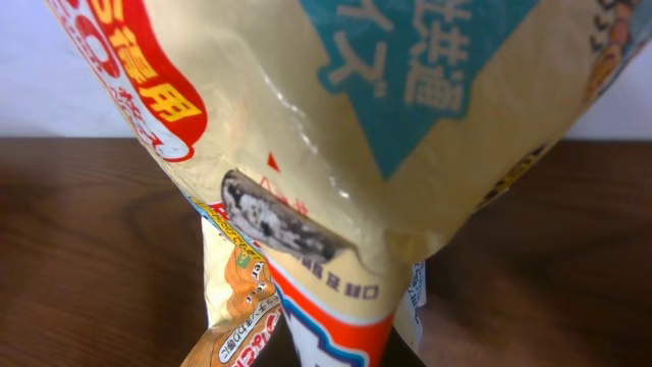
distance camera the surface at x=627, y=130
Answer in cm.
24.3 centimetres
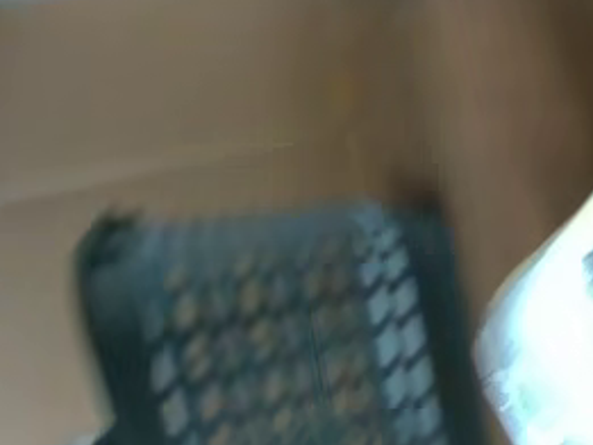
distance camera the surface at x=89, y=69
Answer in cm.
94.5 centimetres
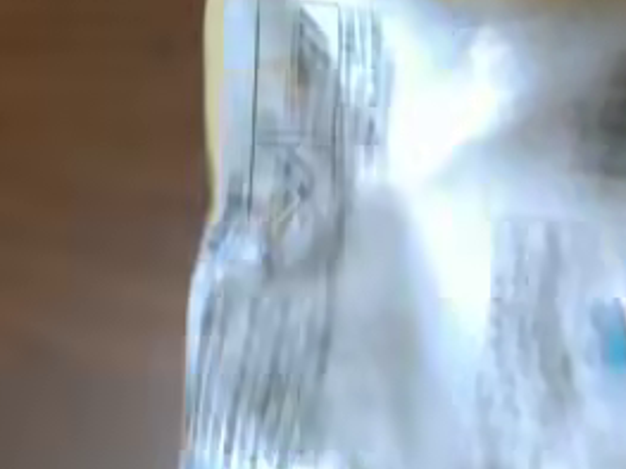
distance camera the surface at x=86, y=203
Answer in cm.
20.9 centimetres
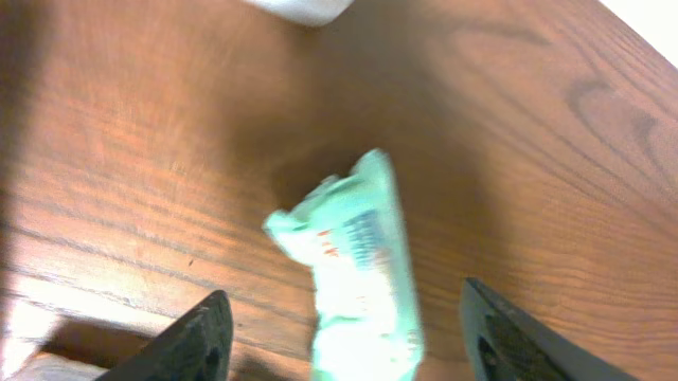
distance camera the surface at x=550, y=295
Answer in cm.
25.8 centimetres
